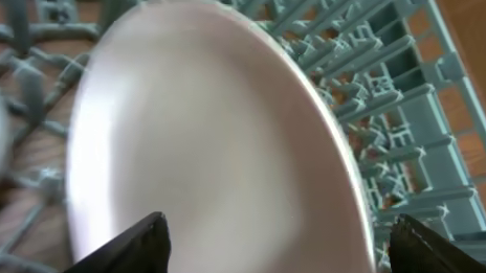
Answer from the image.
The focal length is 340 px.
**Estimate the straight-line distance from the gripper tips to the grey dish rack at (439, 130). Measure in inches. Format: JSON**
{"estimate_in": 12.7}

